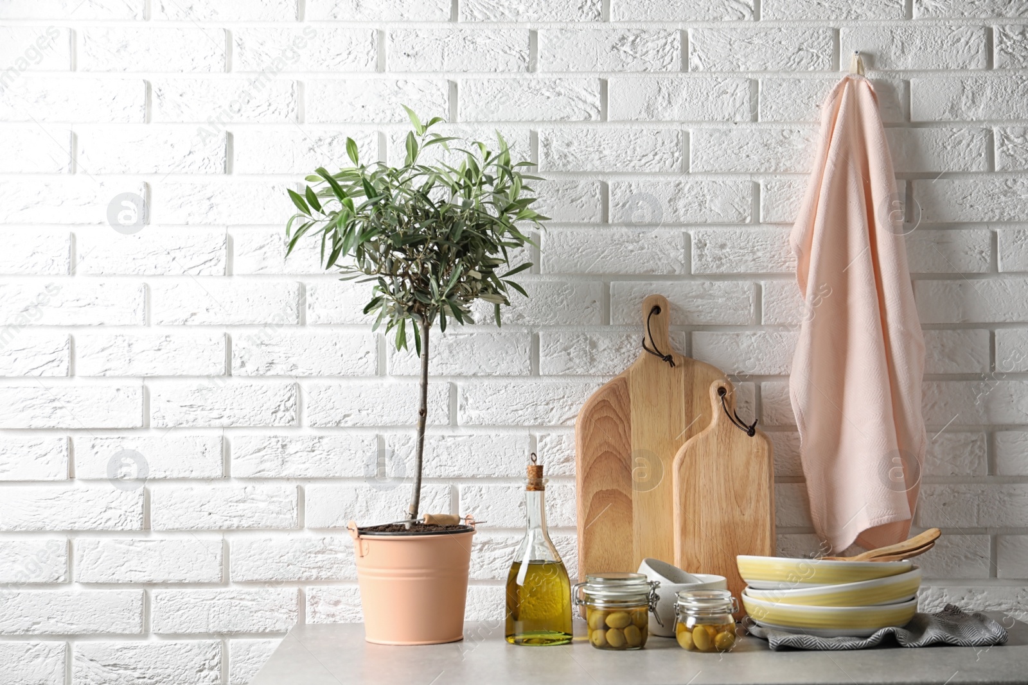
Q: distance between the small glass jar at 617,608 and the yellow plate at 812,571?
0.8 feet

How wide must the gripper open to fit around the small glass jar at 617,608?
0.4 feet

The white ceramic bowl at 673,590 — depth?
5.5 feet

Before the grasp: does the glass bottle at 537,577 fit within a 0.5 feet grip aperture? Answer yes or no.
yes

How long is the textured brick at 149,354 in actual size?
0.7 feet

